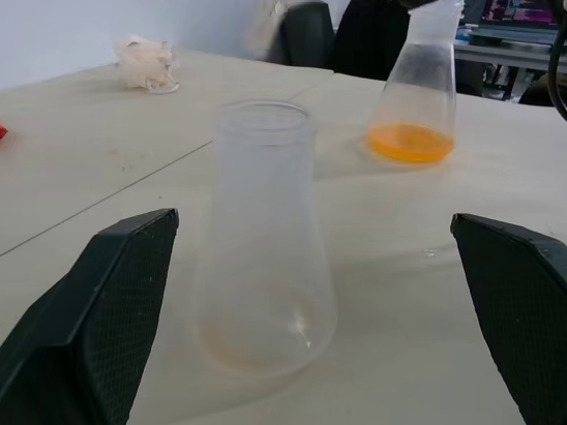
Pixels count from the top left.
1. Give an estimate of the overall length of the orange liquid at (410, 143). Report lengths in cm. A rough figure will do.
approx. 9 centimeters
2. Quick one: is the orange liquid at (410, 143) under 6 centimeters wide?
yep
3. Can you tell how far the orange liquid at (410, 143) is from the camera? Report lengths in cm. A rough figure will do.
approx. 43 centimeters
